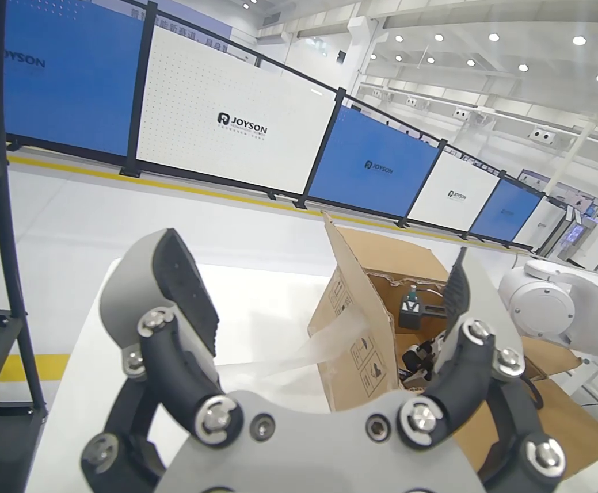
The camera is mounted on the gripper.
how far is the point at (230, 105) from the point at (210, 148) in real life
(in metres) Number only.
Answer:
0.39
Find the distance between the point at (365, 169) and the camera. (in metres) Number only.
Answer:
2.91
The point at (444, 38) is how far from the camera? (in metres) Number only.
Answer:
6.27
